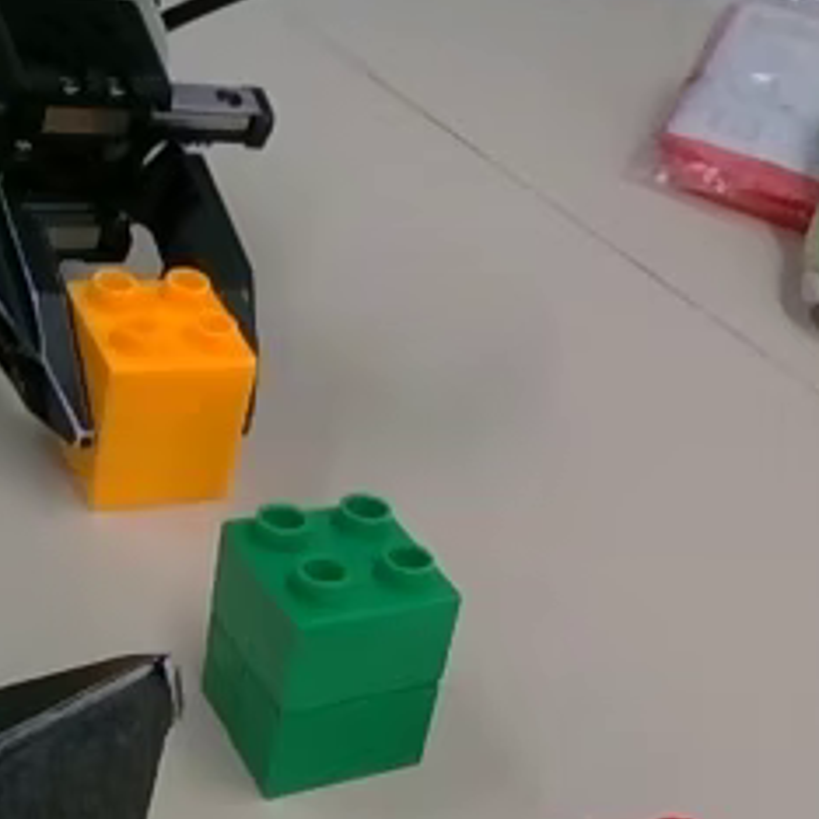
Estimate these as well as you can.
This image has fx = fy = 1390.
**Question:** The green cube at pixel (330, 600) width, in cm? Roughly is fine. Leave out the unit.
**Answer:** 4

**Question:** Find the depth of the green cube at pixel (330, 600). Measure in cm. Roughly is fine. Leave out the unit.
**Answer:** 22

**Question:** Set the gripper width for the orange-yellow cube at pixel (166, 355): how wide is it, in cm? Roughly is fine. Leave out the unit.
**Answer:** 3

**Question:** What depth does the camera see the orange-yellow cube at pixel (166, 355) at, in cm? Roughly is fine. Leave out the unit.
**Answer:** 28

